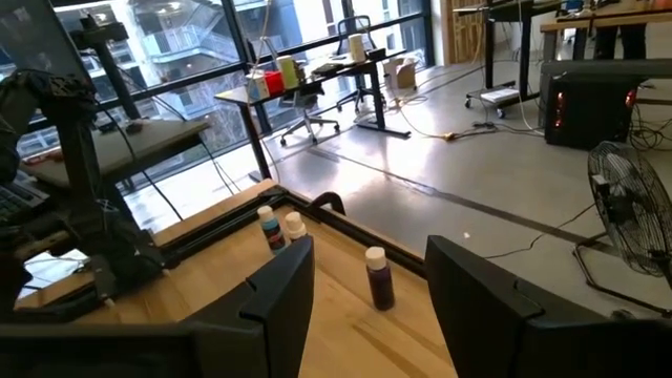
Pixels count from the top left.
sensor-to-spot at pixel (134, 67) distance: 3.26 metres.
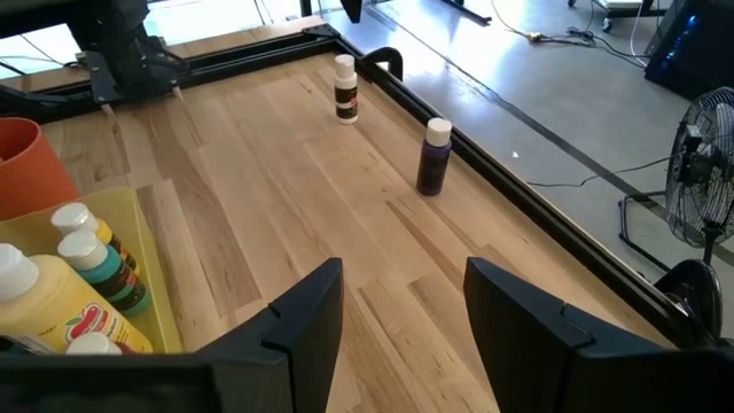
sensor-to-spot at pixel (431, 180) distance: 0.46 metres.
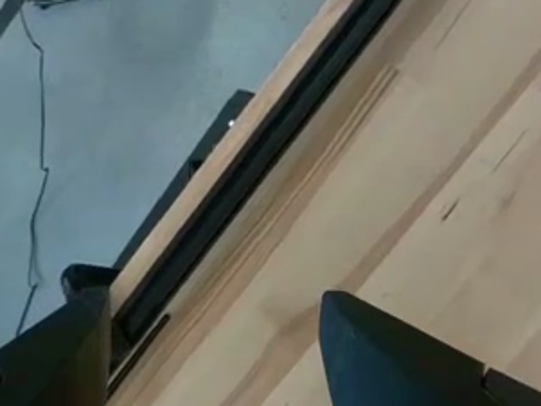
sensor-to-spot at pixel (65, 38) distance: 1.59 metres.
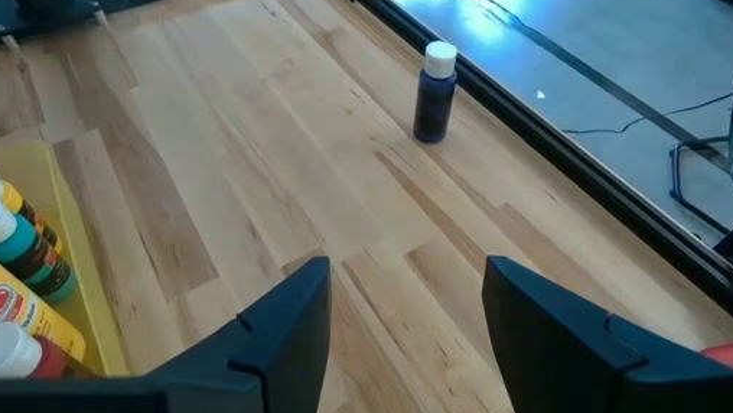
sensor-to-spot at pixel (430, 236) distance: 0.40 metres.
